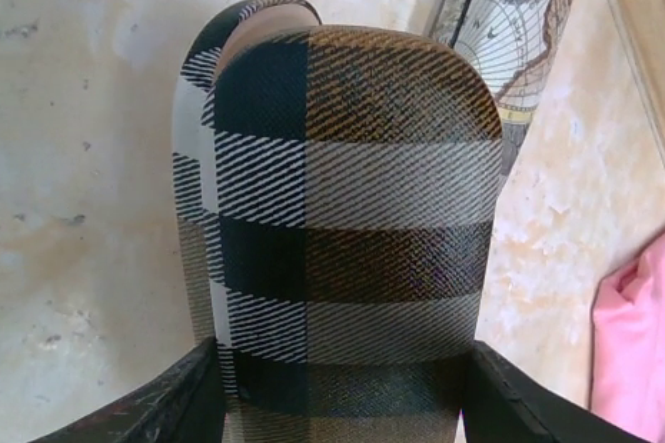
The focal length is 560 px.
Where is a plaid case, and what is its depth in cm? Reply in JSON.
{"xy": [346, 143], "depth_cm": 10.0}
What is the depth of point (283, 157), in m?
0.101
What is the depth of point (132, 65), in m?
0.171
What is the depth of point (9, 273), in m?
0.162
